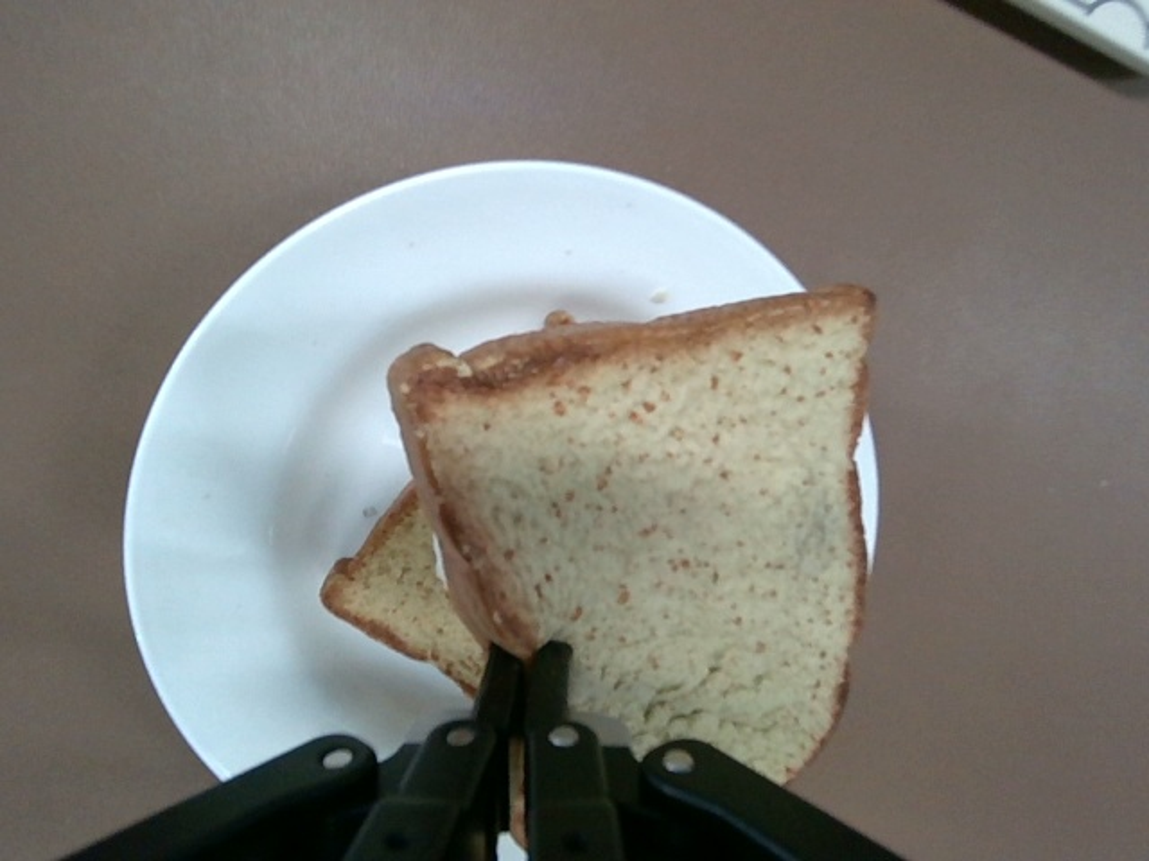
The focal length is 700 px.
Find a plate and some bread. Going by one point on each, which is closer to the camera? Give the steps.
Plate: pixel (270, 465), depth ≈ 20.0 cm
Bread: pixel (636, 488), depth ≈ 15.2 cm
Depths: 15.2 < 20.0
Closer: bread
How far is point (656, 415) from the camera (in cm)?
15.0
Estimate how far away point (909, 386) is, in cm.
26.4
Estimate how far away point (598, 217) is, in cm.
20.1
